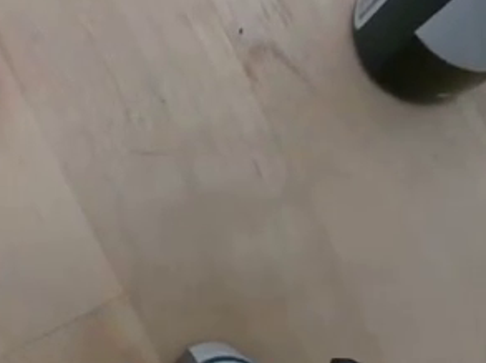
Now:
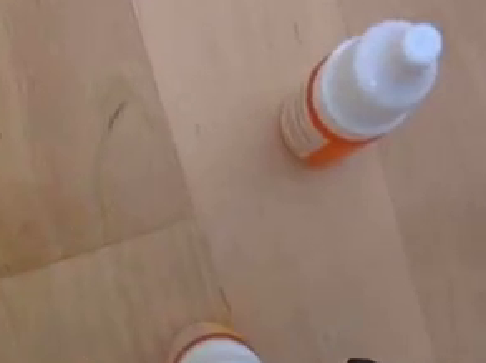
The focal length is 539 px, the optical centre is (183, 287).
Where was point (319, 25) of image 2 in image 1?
out of view
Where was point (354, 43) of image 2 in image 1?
out of view
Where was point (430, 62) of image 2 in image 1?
out of view
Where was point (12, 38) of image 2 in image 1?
out of view
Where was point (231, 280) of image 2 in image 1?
out of view
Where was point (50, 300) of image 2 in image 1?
out of view
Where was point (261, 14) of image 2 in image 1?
out of view
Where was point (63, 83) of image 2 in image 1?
out of view
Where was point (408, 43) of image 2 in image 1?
out of view
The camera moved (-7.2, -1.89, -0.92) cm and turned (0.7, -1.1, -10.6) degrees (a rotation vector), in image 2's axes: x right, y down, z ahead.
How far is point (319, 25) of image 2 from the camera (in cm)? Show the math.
In image 1: out of view, so can't triangulate
Estimated depth ≈ 12.4 cm
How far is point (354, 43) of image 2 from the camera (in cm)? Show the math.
In image 1: out of view, so can't triangulate
Estimated depth ≈ 8.7 cm
